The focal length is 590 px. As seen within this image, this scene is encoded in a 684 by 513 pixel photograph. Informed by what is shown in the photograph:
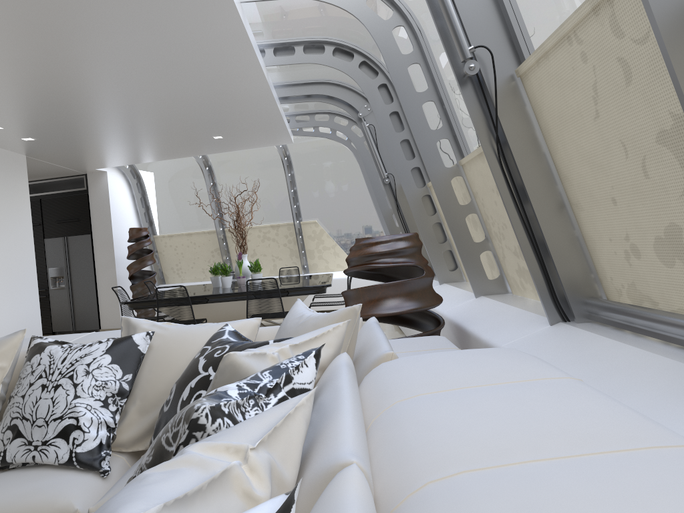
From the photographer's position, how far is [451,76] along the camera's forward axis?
13.0ft

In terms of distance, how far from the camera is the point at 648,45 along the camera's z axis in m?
1.73

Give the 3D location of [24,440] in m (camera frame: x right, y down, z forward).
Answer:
(-1.14, 0.66, 2.13)

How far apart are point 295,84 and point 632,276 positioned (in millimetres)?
5672

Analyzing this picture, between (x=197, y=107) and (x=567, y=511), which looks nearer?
(x=567, y=511)

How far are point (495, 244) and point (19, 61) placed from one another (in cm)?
404

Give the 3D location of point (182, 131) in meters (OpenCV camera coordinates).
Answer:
(-2.14, -1.67, 7.95)

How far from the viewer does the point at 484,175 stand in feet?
12.6

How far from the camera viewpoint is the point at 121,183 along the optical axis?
1108cm

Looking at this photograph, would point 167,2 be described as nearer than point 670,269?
No

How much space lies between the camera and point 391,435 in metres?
1.12

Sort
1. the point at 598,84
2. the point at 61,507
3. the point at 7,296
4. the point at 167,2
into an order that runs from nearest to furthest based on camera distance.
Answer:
the point at 61,507
the point at 598,84
the point at 167,2
the point at 7,296

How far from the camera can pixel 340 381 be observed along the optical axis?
4.67 feet

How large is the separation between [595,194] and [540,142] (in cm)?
43

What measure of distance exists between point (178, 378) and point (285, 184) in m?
9.06

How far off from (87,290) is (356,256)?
8699 mm

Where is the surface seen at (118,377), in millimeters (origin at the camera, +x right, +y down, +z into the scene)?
(-846, 457, 2244)

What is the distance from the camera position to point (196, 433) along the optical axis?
3.35 ft

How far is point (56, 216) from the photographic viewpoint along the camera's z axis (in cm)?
1097

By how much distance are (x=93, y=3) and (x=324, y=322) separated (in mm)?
2997

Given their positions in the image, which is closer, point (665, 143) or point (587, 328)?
point (665, 143)

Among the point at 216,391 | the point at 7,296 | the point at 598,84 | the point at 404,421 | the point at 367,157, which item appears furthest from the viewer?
the point at 367,157

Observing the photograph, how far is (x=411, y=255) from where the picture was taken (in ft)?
11.8
